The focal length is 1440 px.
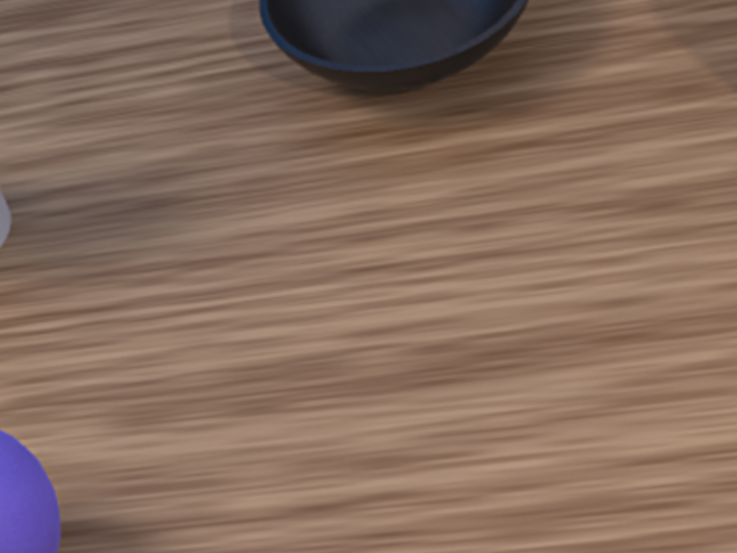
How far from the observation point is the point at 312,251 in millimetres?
459

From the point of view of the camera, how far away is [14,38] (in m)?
0.56

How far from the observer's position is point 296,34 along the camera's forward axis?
1.688ft

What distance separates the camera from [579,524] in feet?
1.25

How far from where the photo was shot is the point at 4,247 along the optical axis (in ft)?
1.58
